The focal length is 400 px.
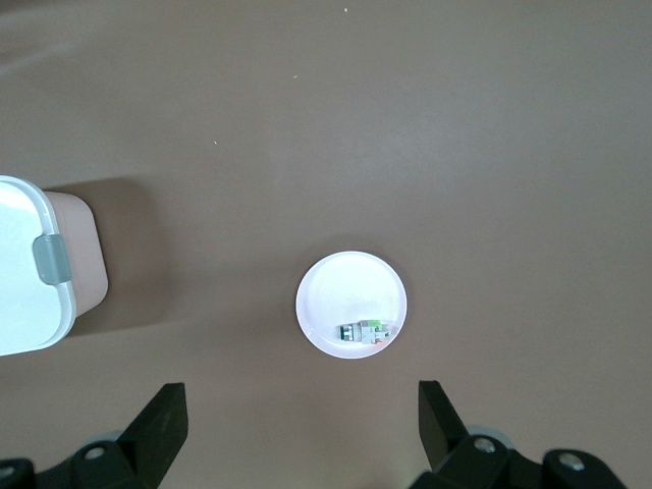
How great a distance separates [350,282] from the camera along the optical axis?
2.185ft

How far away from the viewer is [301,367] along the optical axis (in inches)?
27.22

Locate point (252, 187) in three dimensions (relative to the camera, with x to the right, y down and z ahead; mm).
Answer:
(-127, -97, 655)

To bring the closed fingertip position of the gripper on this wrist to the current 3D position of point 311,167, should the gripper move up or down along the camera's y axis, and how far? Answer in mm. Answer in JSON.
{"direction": "up", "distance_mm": 189}

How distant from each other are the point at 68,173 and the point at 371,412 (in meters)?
0.66

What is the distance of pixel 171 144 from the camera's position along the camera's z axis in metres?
0.65

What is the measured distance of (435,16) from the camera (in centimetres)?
61.6

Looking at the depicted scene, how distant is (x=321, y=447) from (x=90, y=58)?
0.77 m

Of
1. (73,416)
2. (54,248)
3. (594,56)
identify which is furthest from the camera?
(73,416)

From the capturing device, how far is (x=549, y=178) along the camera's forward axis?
0.64 m

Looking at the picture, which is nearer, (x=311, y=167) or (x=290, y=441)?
(x=311, y=167)

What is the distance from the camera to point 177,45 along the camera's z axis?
63.0 cm

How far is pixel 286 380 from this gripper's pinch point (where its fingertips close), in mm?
563

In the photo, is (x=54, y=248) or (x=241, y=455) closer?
(x=54, y=248)

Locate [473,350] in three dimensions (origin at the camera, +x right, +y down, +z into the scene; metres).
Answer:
(0.251, 0.182, 0.681)

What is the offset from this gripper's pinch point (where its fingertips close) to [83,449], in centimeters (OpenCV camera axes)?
(-5.5, -0.5, -5.9)

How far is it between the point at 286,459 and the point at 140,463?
68.2 cm

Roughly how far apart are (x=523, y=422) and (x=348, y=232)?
1.508ft

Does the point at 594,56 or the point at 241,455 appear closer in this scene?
the point at 594,56

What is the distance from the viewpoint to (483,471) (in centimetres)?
9.4

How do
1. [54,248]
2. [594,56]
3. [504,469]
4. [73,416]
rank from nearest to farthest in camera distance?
[504,469], [54,248], [594,56], [73,416]

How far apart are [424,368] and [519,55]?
1.764 ft

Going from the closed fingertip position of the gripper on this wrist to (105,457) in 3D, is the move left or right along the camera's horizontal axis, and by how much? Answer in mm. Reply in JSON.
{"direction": "left", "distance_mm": 48}

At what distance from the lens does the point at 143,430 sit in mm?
115

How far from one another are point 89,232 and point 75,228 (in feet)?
0.15

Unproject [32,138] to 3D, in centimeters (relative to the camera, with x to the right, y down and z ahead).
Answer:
(-49.5, -18.1, 65.2)

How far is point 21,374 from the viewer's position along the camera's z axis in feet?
2.31
